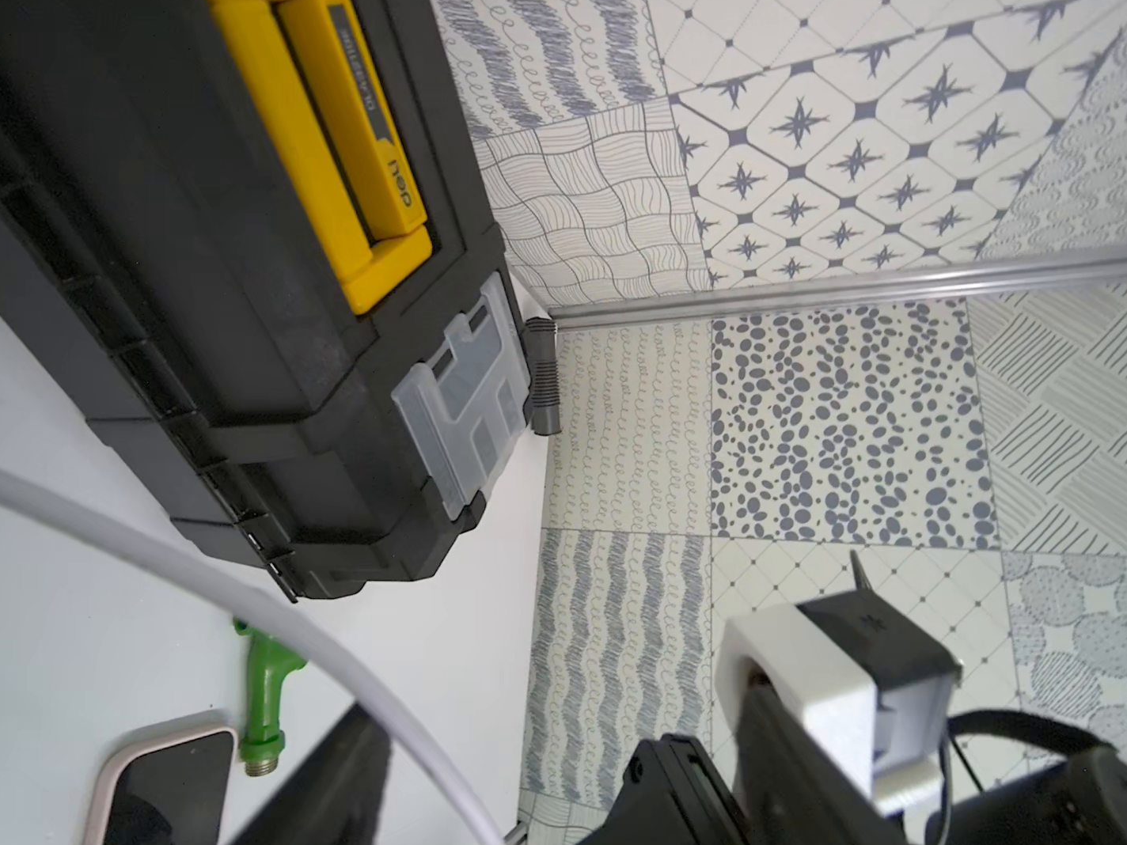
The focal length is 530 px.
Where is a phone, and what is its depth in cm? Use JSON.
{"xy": [160, 789], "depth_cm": 30.6}
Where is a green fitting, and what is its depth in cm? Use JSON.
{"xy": [271, 660], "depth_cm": 36.0}
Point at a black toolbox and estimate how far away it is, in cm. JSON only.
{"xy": [39, 96], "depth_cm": 16.8}
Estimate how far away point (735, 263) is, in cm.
75.5
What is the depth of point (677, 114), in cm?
51.2
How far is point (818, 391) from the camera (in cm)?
76.0
